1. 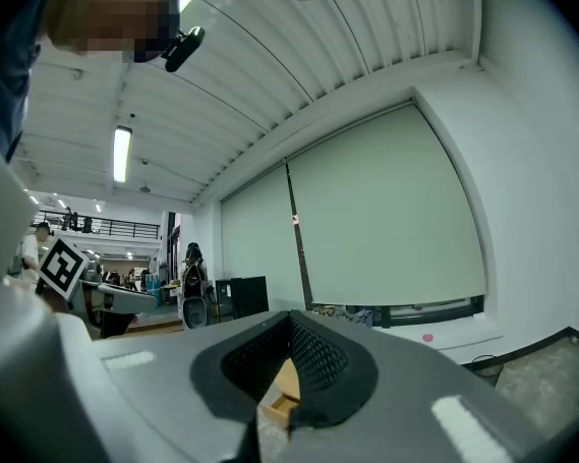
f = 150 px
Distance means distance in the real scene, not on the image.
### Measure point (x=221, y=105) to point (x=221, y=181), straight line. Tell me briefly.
roughly 1.38m

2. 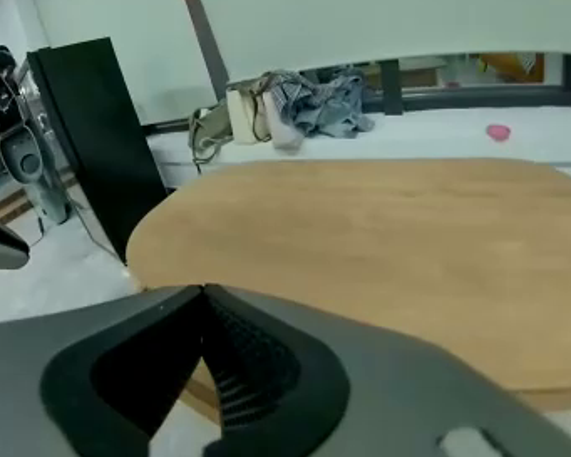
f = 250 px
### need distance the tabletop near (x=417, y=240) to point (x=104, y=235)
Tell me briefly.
I get 1.18m.

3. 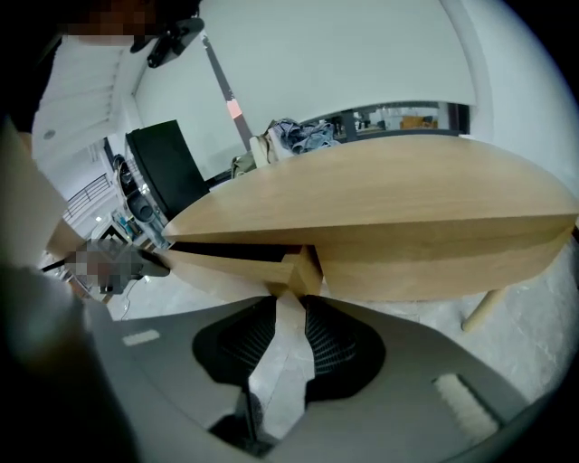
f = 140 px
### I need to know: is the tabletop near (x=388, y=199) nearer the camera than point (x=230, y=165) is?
yes

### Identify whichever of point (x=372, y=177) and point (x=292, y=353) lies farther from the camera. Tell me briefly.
Point (x=292, y=353), by depth.

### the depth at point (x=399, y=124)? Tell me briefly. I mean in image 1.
Estimated at 1.14m.

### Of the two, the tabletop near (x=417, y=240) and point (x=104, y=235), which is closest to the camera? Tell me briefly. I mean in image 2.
Pretty sure it's the tabletop near (x=417, y=240).

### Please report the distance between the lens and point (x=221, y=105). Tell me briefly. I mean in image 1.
1.34m, roughly.

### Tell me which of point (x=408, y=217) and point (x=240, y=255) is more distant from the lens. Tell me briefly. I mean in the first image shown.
Point (x=240, y=255), it's more distant.

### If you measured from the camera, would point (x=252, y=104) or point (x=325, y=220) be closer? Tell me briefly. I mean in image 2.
Looks like point (x=325, y=220).

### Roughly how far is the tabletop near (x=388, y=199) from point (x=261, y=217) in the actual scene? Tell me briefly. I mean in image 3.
Around 0.10m.

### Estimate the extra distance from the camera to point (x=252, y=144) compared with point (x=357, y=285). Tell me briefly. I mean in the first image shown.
I'd say 0.70m.

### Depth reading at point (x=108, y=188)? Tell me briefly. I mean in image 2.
About 0.91m.

